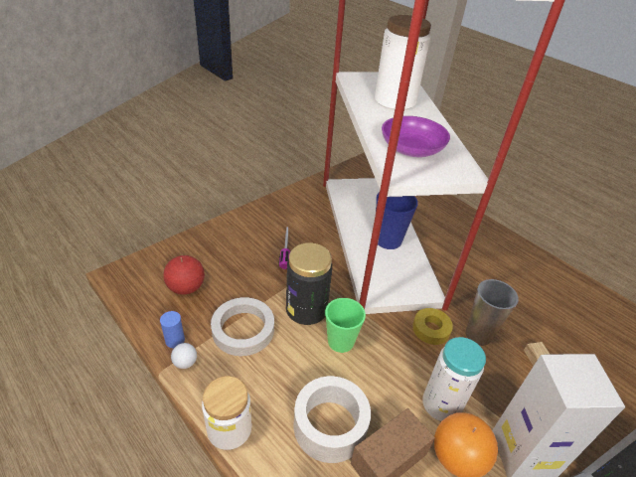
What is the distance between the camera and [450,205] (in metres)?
1.136

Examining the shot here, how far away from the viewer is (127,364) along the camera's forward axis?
1.760 m

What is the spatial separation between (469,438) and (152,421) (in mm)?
1292

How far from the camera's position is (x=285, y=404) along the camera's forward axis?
28.40 inches

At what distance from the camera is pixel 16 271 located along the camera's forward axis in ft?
6.777

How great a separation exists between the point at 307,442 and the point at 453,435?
7.73 inches

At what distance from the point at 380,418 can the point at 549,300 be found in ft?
1.441

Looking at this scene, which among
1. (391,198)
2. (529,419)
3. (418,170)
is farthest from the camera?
(391,198)

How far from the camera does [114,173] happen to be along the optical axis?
2.662 metres

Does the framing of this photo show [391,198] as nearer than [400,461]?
No

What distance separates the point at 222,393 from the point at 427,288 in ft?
1.468

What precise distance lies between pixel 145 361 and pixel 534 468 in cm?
59.5

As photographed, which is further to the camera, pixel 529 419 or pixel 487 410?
pixel 487 410

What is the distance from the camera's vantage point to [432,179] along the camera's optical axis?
2.290 ft

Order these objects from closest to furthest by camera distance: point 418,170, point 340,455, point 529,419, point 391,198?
point 529,419 < point 340,455 < point 418,170 < point 391,198

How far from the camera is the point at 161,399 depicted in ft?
5.453

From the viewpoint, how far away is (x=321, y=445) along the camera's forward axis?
0.631 metres

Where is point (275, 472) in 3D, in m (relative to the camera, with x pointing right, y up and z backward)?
(-0.058, -0.320, -0.646)

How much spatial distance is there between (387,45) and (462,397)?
574 mm

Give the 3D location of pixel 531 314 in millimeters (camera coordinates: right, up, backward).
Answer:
(402, -143, -891)

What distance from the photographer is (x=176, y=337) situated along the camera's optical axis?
77.0cm

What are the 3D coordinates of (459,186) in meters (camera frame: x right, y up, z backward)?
(0.209, 0.077, -0.695)
